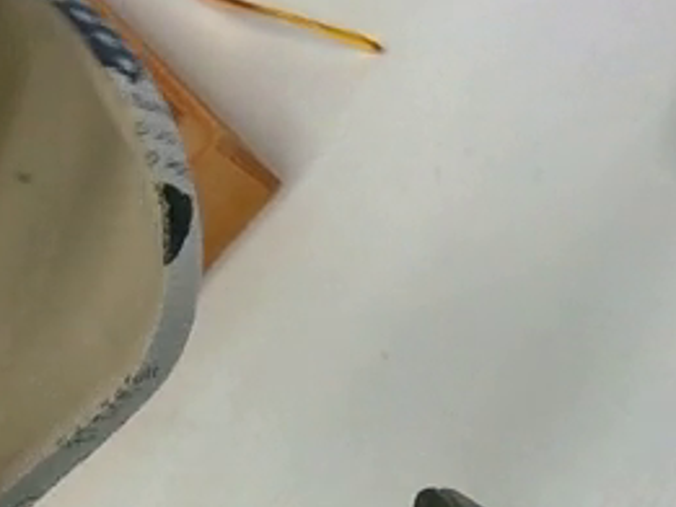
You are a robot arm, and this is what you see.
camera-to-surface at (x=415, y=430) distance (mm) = 390
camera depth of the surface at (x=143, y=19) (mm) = 585
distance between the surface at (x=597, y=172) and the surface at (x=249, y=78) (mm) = 192
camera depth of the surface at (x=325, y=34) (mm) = 502
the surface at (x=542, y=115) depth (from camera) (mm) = 421
